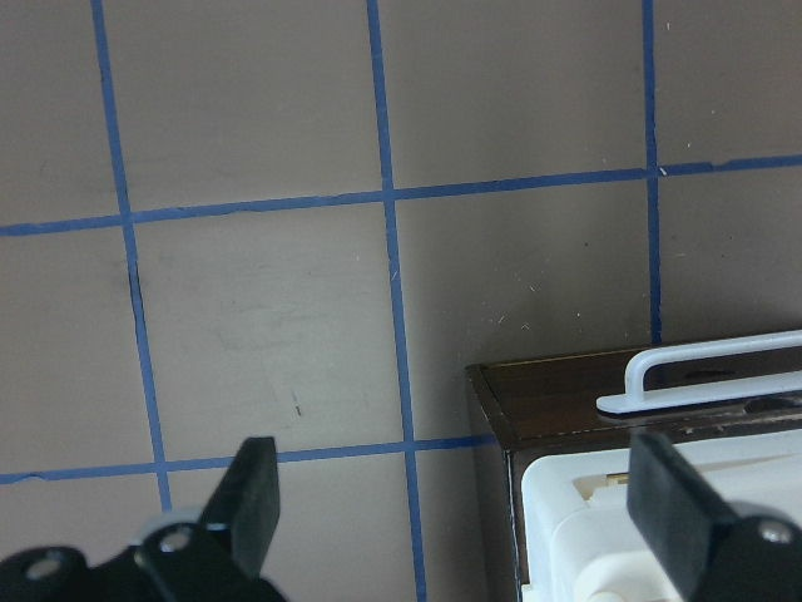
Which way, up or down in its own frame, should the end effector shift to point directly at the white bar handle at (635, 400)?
down
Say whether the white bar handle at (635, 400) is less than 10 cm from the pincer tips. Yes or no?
no
